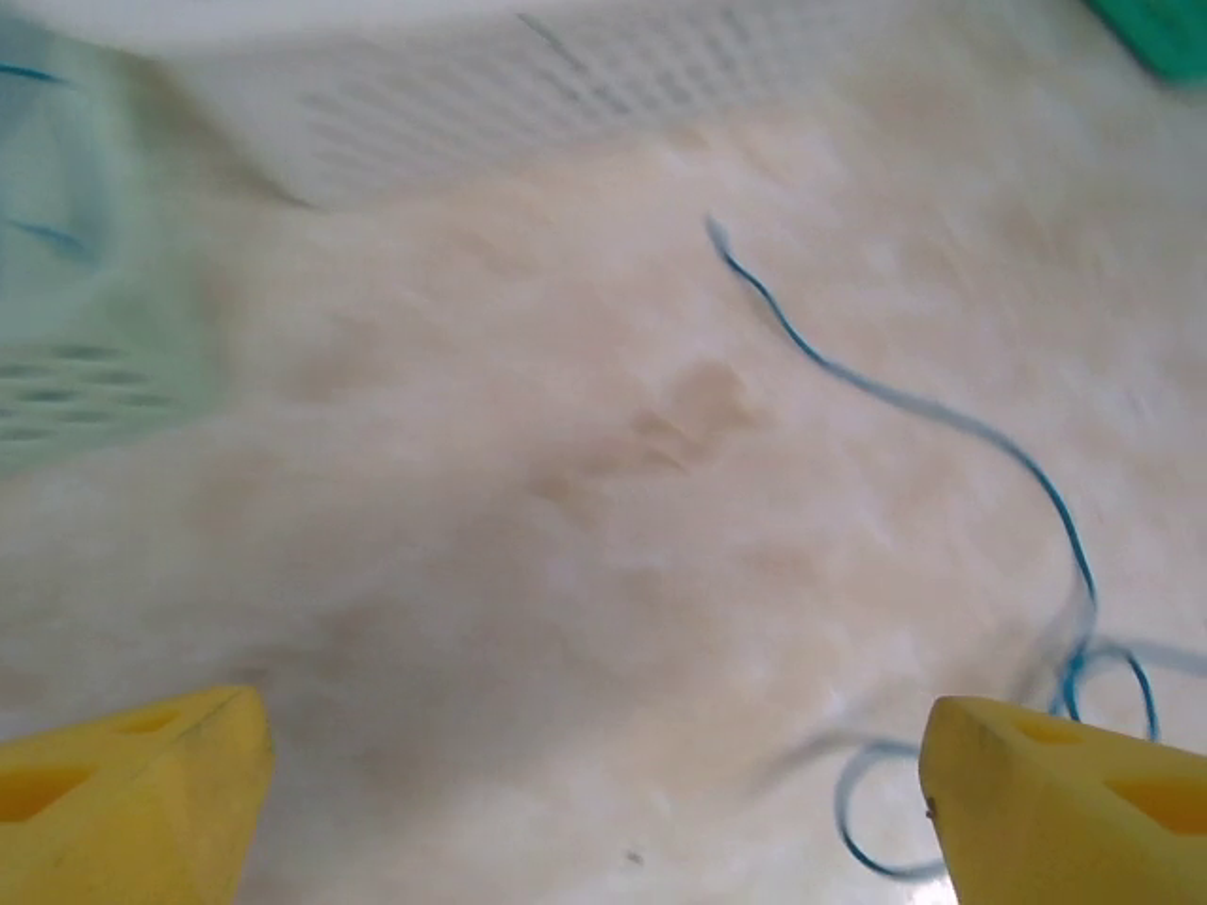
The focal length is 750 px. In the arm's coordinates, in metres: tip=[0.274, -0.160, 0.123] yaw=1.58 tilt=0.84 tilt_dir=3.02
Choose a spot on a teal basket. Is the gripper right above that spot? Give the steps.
Teal basket: at (1162, 36)
Spot straight below the gripper: (535, 738)
Error right in the image ≈ 0.241 m
Error up in the image ≈ 0.264 m
Image right, in the arm's axes = (cos(yaw), sin(yaw)) = (cos(1.58), sin(1.58)) = (-0.009, 1.000)
Image up, in the arm's axes = (-sin(yaw), cos(yaw)) = (-1.000, -0.009)
Move = error right * image right + error up * image up = 0.241 * (-0.009, 1.000) + 0.264 * (-1.000, -0.009) = (-0.266, 0.239) m
Target = tip + move = (0.274, -0.160) + (-0.266, 0.239) = (0.008, 0.079) m
Length of the move = sqrt((-0.266)^2 + 0.239^2) = 0.358 m
Lined up (within 0.02 m)? 0.358 >= 0.02, so no
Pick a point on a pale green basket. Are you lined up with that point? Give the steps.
Pale green basket: at (106, 362)
Spot straight below the gripper: (535, 738)
Error right in the image ≈ -0.128 m
Error up in the image ≈ 0.100 m
Image right, in the arm's axes = (cos(yaw), sin(yaw)) = (cos(1.58), sin(1.58)) = (-0.009, 1.000)
Image up, in the arm's axes = (-sin(yaw), cos(yaw)) = (-1.000, -0.009)
Move = error right * image right + error up * image up = -0.128 * (-0.009, 1.000) + 0.100 * (-1.000, -0.009) = (-0.099, -0.129) m
Target = tip + move = (0.274, -0.160) + (-0.099, -0.129) = (0.175, -0.289) m
Length of the move = sqrt((-0.099)^2 + (-0.129)^2) = 0.163 m
Lined up (within 0.02 m)? 0.163 >= 0.02, so no
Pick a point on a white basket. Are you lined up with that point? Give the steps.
White basket: at (359, 98)
Spot straight below the gripper: (535, 738)
Error right in the image ≈ -0.055 m
Error up in the image ≈ 0.155 m
Image right, in the arm's axes = (cos(yaw), sin(yaw)) = (cos(1.58), sin(1.58)) = (-0.009, 1.000)
Image up, in the arm's axes = (-sin(yaw), cos(yaw)) = (-1.000, -0.009)
Move = error right * image right + error up * image up = -0.055 * (-0.009, 1.000) + 0.155 * (-1.000, -0.009) = (-0.155, -0.056) m
Target = tip + move = (0.274, -0.160) + (-0.155, -0.056) = (0.119, -0.216) m
Length of the move = sqrt((-0.155)^2 + (-0.056)^2) = 0.165 m
Lined up (within 0.02 m)? 0.165 >= 0.02, so no
